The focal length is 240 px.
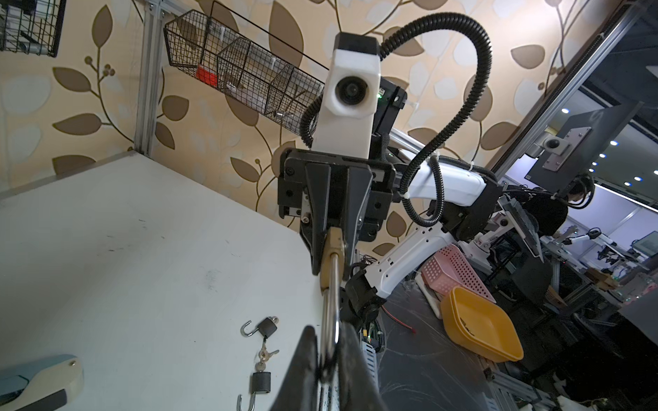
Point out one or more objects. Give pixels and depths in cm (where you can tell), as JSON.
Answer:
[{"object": "pink perforated plastic basket", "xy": [457, 271]}, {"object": "yellow plastic tub", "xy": [482, 329], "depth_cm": 80.2}]

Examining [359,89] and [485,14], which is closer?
[359,89]

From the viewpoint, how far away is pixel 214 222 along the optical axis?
2.172ft

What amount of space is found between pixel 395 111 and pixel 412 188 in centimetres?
11.4

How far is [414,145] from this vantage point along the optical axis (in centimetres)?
68.4

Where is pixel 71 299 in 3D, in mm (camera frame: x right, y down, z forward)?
(-424, 144, 387)

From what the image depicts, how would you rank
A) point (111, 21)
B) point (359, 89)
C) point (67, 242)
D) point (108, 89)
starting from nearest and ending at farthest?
point (359, 89)
point (67, 242)
point (111, 21)
point (108, 89)

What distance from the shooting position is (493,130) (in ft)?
2.198

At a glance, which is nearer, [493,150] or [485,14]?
[485,14]

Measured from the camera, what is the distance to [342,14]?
58.9 centimetres

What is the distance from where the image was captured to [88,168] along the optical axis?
0.620 m

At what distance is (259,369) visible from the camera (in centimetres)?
43.3

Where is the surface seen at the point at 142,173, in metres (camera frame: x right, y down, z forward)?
(-0.540, -0.088, 0.678)

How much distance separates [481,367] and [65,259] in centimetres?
104.1

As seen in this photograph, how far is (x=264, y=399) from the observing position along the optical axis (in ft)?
1.324

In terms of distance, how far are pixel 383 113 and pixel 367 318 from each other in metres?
0.427

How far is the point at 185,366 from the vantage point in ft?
1.276

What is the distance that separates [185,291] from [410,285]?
71.7 centimetres
